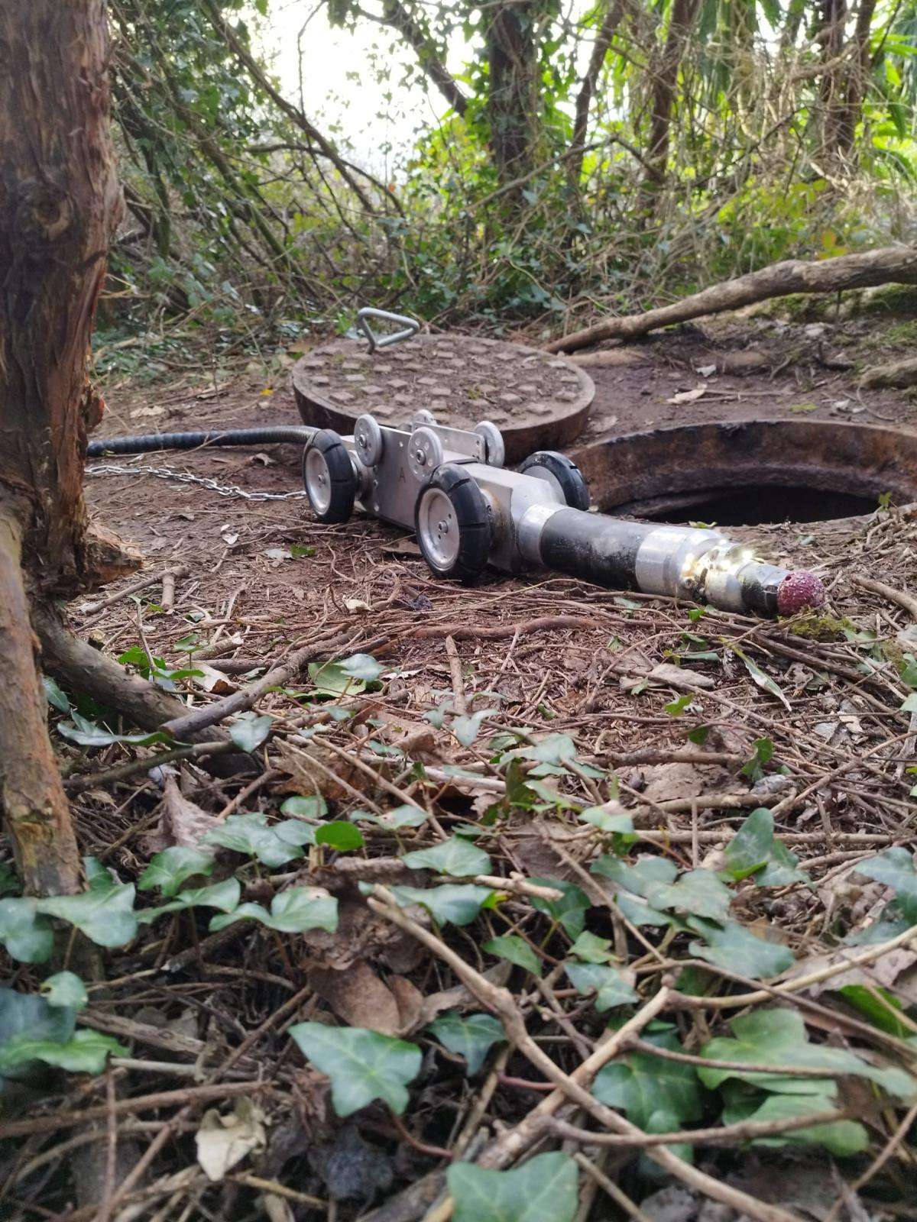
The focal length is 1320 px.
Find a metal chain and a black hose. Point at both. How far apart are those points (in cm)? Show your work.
Metal chain: at (196, 480), depth ≈ 254.7 cm
Black hose: at (199, 439), depth ≈ 276.5 cm
Gap in the image plane ≈ 11.5 cm
Depth gap = 276.5 − 254.7 = 21.8 cm
Straight-line distance = √(gap in the image plane² + depth gap²) = √(11.5² + 21.8²) = 24.6 cm
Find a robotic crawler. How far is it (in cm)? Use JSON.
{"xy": [527, 518], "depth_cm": 195.2}
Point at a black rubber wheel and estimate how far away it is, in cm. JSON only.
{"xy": [454, 525], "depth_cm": 195.9}
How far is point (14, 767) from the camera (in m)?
1.20
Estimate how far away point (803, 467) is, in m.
2.68
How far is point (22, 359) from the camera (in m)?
1.27
